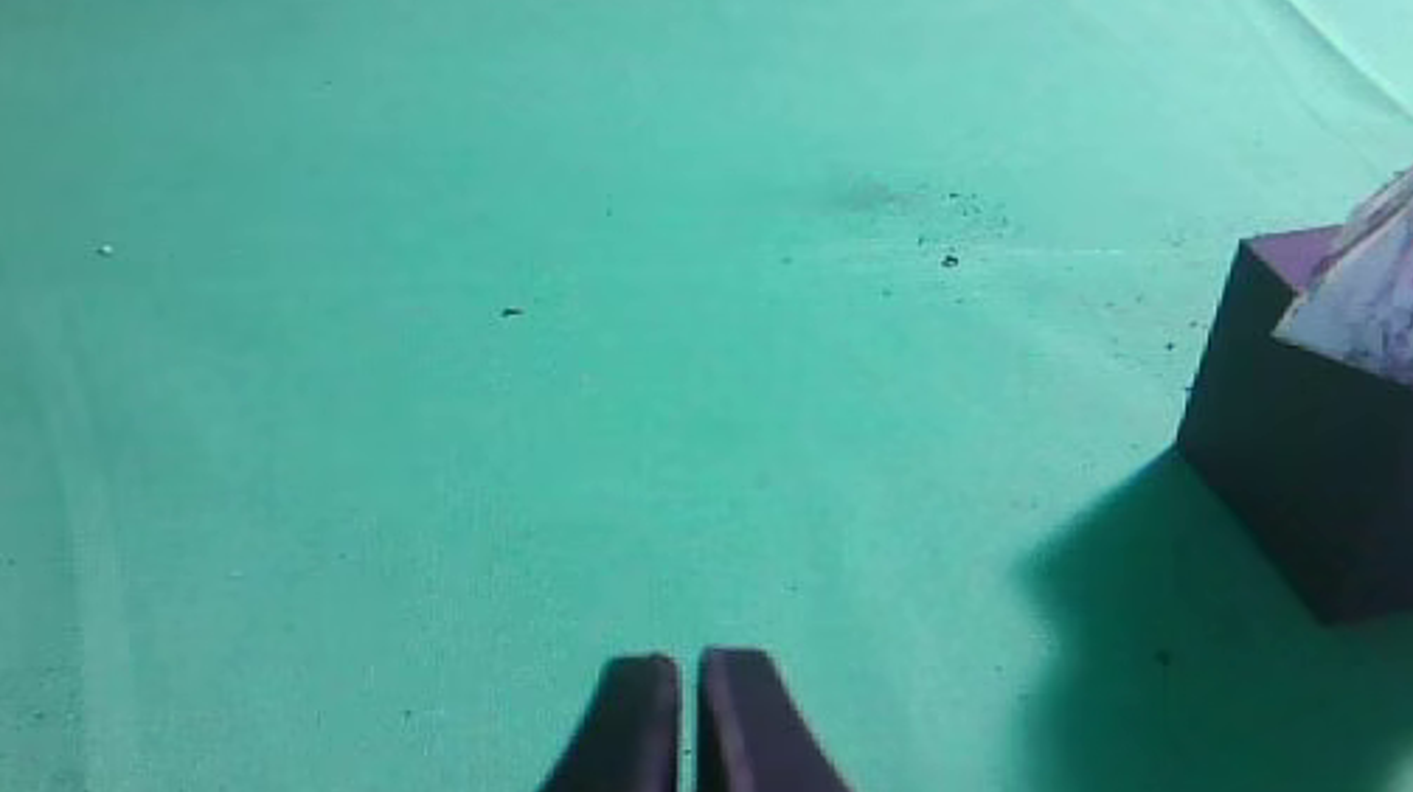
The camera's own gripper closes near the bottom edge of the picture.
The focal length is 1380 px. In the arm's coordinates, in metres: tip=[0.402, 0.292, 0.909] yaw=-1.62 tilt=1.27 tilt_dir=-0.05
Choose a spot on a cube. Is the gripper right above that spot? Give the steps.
Cube: at (1372, 473)
Going straight down, the gripper lands: below the image
Gap right in the image ≈ 0.136 m
Gap up in the image ≈ 0.132 m
Image right, in the arm's axes = (cos(yaw), sin(yaw)) = (cos(-1.62), sin(-1.62)) = (-0.049, -0.999)
Image up, in the arm's axes = (-sin(yaw), cos(yaw)) = (0.999, -0.049)
Move = gap right × image right + gap up × image up = 0.136 × (-0.049, -0.999) + 0.132 × (0.999, -0.049) = (0.125, -0.142) m
New position = tip + move = (0.402, 0.292) + (0.125, -0.142) = (0.527, 0.150) m
Length of the move = √(0.125² + (-0.142)²) = 0.189 m
Lined up (within 0.02 m)? 0.189 ≥ 0.02, so no
